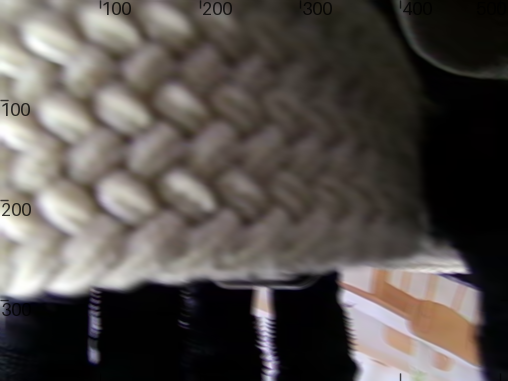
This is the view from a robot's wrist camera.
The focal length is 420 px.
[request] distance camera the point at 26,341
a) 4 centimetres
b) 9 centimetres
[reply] b) 9 centimetres
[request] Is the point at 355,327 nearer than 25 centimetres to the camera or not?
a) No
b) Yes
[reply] a) No
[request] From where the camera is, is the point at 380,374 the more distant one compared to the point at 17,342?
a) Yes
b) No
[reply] a) Yes
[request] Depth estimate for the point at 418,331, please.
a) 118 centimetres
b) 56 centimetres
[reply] b) 56 centimetres
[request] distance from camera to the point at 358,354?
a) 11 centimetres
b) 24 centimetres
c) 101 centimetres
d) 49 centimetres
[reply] d) 49 centimetres
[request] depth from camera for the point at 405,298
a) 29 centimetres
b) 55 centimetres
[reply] b) 55 centimetres
